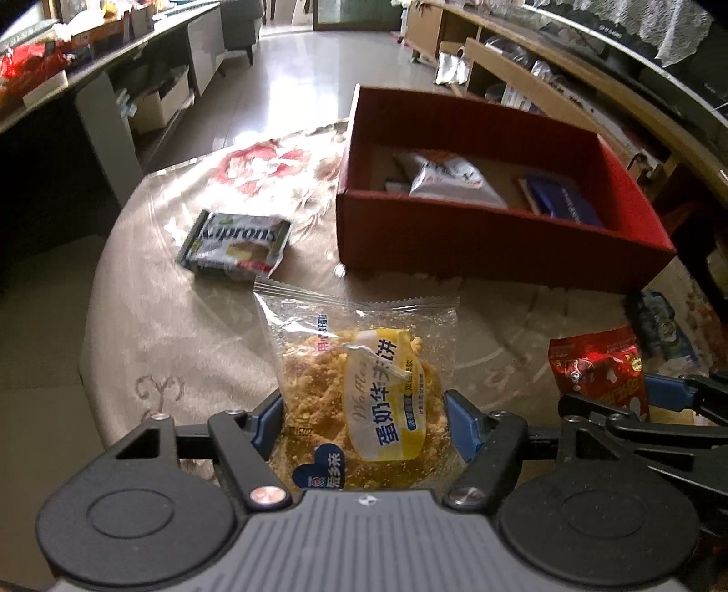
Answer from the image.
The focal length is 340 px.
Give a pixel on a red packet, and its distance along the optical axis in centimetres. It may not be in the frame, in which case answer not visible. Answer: x=596, y=371, 14.7cm
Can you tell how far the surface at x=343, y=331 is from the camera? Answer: 13.4cm
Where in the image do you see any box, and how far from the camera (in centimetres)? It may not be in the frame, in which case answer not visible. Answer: x=492, y=237, 19.9cm
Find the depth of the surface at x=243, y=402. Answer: 18.4cm
